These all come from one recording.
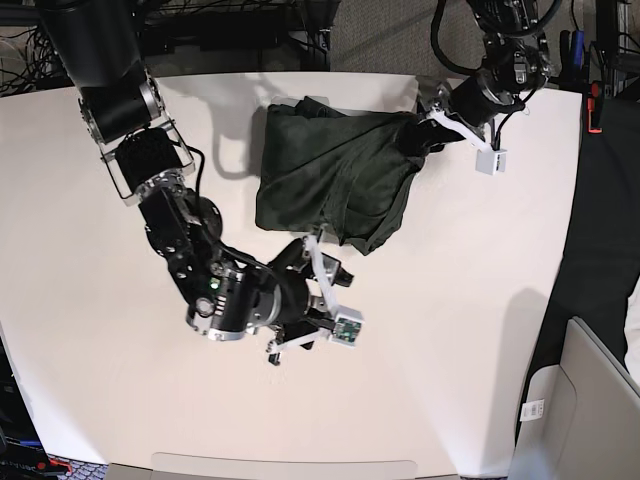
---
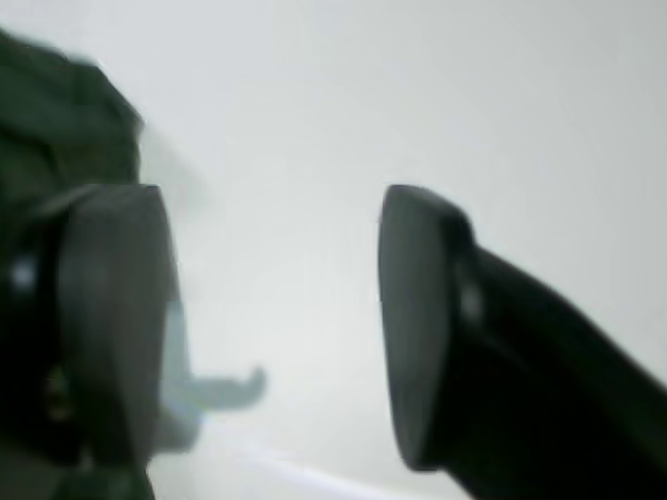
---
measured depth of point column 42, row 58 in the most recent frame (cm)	23.5
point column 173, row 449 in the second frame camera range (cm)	23.8
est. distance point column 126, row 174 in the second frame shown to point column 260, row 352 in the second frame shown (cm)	8.0
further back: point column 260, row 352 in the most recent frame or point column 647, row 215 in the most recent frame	point column 647, row 215 in the most recent frame
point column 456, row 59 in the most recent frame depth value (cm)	27.0
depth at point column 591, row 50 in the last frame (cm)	28.1
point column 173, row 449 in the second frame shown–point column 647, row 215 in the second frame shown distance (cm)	21.2
